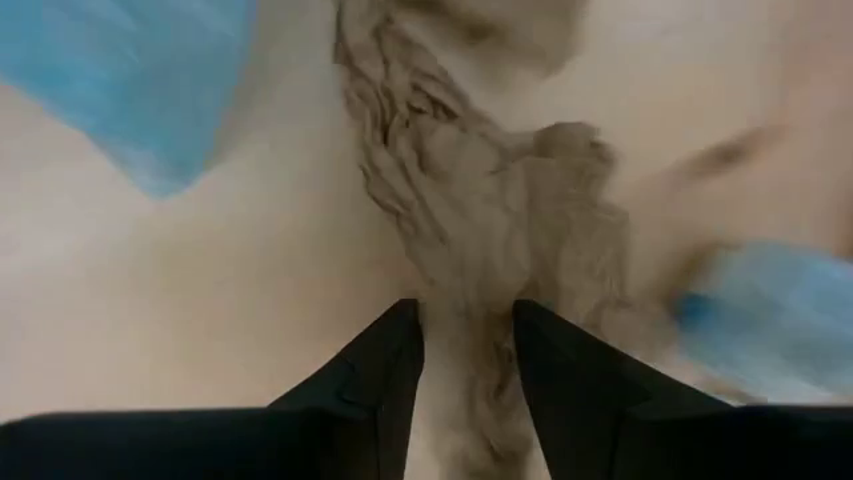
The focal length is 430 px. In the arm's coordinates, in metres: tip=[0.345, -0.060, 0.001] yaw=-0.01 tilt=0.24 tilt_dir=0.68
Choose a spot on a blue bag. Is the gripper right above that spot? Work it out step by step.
Blue bag: pixel (128, 64)
Spot straight below the gripper: (470, 319)
Gap right in the picture ≈ -0.067 m
Gap up in the picture ≈ 0.056 m
Picture right, in the arm's axes = (cos(yaw), sin(yaw)) = (cos(-0.01), sin(-0.01)) = (1.000, -0.010)
Picture up, in the arm's axes = (-sin(yaw), cos(yaw)) = (0.010, 1.000)
Move = gap right × picture right + gap up × picture up = -0.067 × (1.000, -0.010) + 0.056 × (0.010, 1.000) = (-0.066, 0.057) m
New position = tip + move = (0.345, -0.060) + (-0.066, 0.057) = (0.279, -0.003) m
Distance to move = √((-0.066)² + 0.057²) = 0.087 m
Lined up (within 0.02 m)? 0.087 ≥ 0.02, so no
